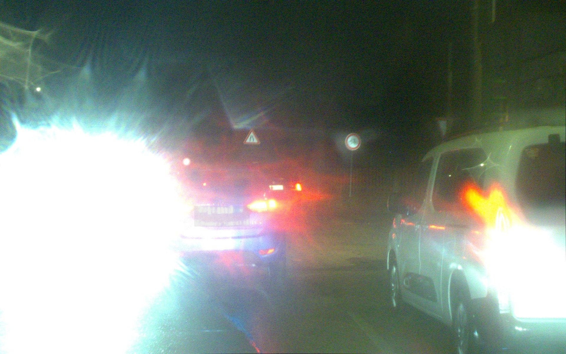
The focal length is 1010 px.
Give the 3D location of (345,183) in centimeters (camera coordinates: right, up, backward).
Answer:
(231, -36, -3615)

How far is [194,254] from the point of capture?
12434mm

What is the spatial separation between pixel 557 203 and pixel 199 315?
6877mm

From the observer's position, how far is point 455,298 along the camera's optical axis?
7.73 m

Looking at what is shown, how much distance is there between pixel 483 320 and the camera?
6230 mm

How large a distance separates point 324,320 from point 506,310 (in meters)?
6.20

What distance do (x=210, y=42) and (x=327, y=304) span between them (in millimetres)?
24633

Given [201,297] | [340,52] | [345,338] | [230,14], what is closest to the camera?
[345,338]

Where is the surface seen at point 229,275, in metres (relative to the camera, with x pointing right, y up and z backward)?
(-0.63, -1.25, -12.45)

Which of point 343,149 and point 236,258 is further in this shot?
point 343,149

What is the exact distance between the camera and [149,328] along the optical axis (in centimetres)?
1236

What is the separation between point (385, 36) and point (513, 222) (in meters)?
30.0

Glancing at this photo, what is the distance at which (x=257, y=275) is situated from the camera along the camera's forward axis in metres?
12.5

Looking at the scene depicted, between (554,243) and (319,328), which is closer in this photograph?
(554,243)

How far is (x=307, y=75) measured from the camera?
35483 millimetres

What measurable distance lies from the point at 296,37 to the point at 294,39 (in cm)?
675

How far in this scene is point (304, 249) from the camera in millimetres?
12545

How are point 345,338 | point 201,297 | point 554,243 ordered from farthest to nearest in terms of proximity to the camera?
point 201,297
point 345,338
point 554,243

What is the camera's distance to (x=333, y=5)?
39.7 m

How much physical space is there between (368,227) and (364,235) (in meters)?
0.32

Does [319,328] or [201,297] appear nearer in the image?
[319,328]

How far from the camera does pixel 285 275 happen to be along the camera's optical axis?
12.6 meters

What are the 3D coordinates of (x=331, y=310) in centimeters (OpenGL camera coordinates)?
(62, -166, -1234)
